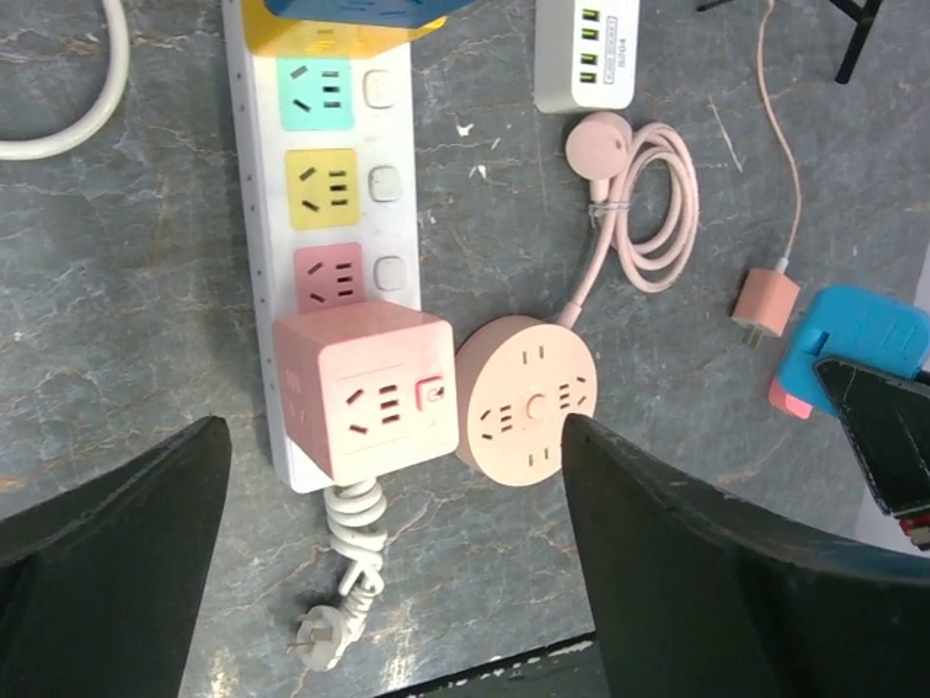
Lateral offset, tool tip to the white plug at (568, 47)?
Right 9.4 cm.
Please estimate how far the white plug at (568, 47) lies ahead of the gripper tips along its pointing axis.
~25.7 cm.
